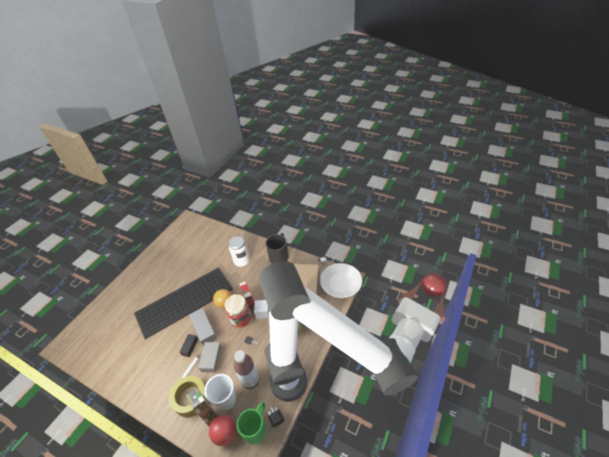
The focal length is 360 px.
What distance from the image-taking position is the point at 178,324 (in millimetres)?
1355

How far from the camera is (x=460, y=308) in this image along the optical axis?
1.02m

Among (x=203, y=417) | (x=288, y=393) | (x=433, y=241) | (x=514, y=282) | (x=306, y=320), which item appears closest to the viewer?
(x=306, y=320)

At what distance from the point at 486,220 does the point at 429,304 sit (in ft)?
2.69

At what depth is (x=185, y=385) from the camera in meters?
1.17

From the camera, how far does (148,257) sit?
1.59 metres

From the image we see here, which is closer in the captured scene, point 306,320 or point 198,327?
point 306,320

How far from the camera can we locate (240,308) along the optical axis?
125.4cm

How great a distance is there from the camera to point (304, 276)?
1.40m

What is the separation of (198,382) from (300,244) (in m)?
1.36

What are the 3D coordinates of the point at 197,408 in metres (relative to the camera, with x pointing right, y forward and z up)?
(-0.290, 0.989, -0.488)

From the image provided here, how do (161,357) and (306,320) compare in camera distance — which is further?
(161,357)

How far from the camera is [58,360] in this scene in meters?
1.29

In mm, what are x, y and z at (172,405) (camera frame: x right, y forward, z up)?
(-402, 1112, -539)

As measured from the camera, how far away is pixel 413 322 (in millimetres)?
942

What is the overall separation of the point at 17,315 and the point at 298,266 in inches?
74.17

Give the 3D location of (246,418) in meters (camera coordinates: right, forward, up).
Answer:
(-0.174, 1.093, -0.569)

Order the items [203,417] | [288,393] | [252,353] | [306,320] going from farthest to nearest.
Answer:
[252,353], [288,393], [203,417], [306,320]

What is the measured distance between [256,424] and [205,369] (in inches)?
9.74

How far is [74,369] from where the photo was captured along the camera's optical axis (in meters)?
1.26

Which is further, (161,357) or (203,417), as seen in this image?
(161,357)

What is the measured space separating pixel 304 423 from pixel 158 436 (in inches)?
26.42

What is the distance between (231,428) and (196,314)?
43.0 centimetres
